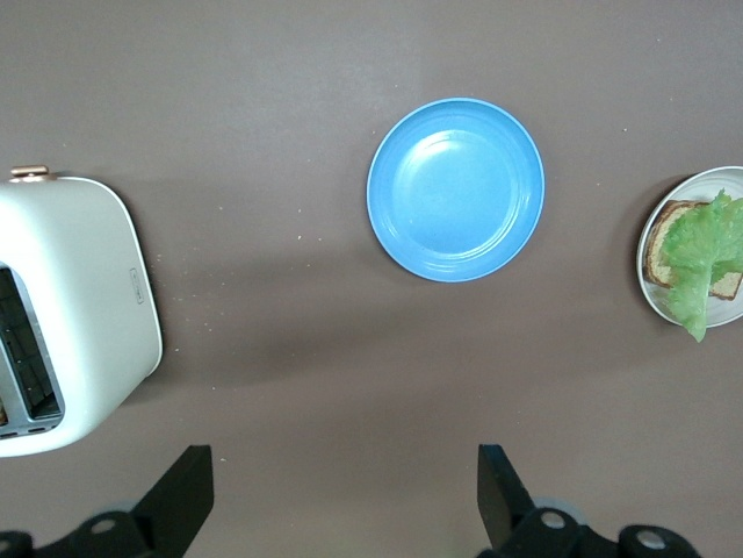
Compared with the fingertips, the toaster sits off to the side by 230 mm left.
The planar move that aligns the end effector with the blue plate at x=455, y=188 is 100 mm right and 138 mm up.
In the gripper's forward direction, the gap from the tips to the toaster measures 201 mm.
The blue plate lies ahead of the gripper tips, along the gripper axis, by 354 mm.
